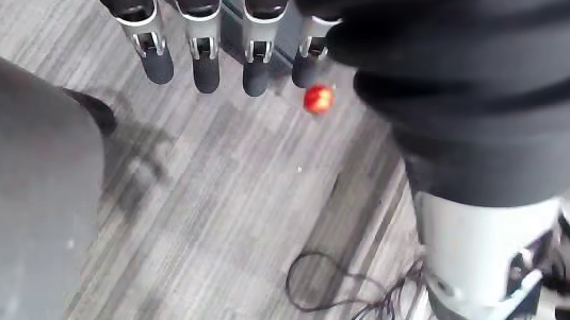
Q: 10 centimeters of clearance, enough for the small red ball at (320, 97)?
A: yes
